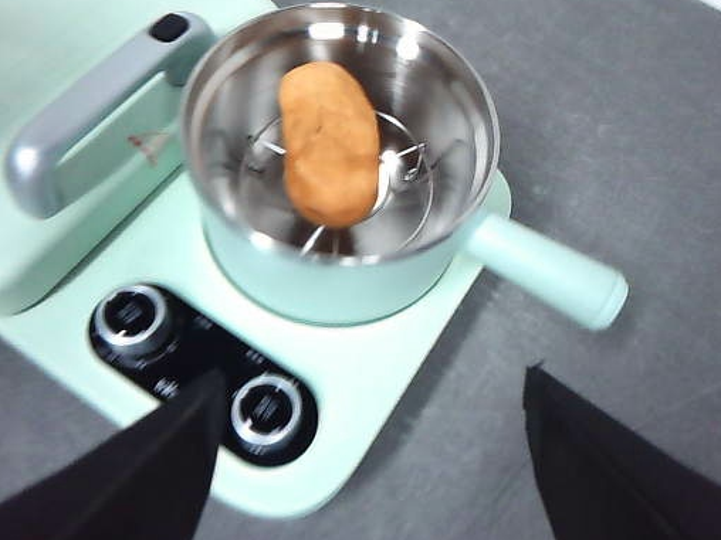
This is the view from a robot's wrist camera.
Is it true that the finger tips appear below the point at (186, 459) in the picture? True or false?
false
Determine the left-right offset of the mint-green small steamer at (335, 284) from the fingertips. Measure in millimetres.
left 18 mm
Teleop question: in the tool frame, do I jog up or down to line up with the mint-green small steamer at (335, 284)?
down
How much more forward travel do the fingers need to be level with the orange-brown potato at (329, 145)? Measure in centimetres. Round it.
20 cm
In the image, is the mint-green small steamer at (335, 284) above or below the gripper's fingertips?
above
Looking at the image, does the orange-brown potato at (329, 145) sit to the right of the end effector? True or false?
false
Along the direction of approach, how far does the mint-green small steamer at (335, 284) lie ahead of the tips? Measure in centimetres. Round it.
17 cm
